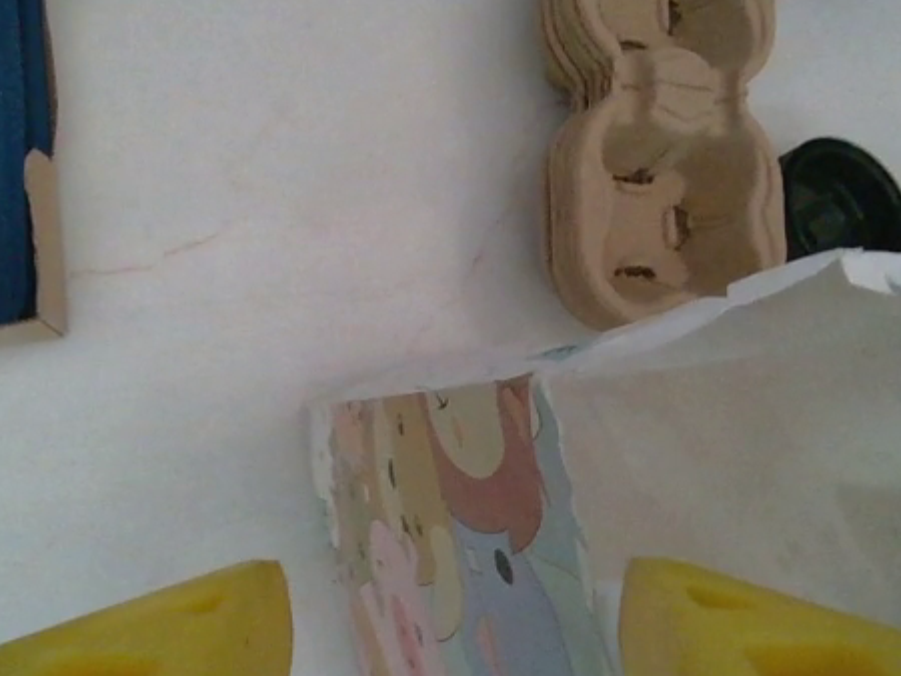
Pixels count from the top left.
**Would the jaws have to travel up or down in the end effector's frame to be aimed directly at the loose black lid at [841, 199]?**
Down.

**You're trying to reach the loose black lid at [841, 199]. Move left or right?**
right

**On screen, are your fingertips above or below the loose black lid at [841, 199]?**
Below.

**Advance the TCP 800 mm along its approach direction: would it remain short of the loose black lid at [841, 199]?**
No.

